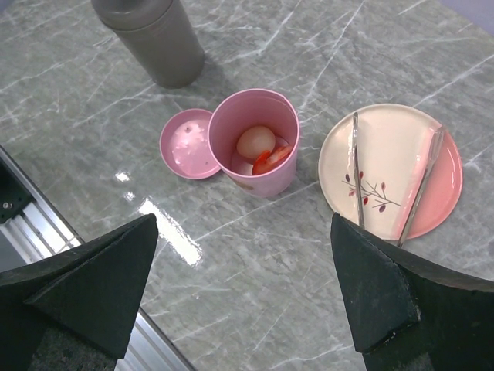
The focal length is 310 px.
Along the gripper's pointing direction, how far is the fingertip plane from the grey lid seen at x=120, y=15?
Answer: 0.321 m.
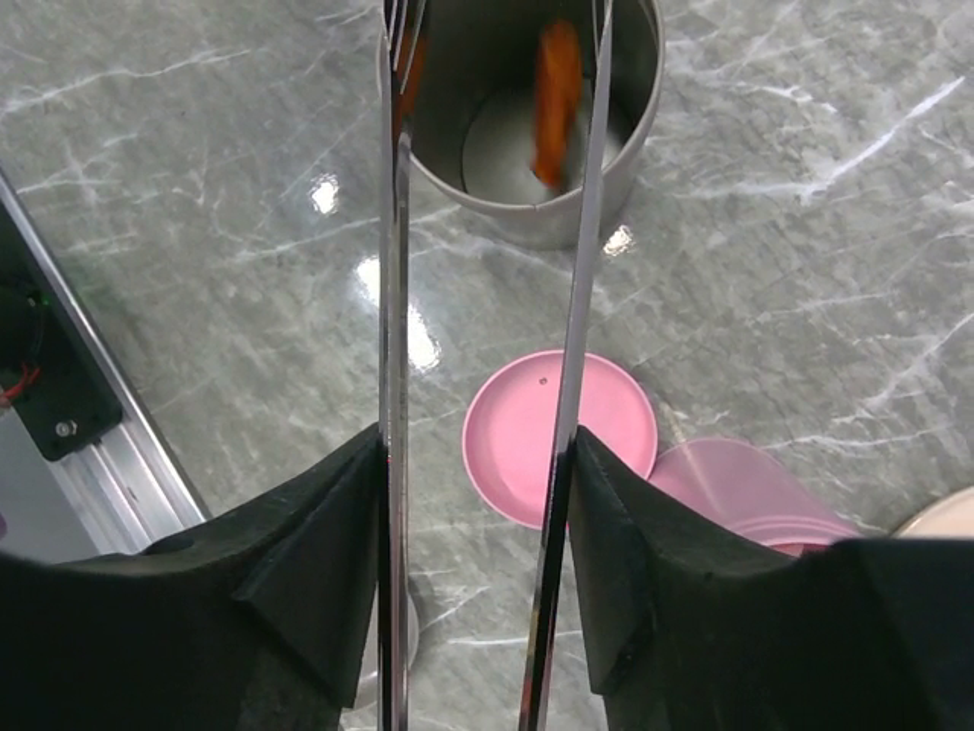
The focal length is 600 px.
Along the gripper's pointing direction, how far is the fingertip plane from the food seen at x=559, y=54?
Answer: 0.218 m.
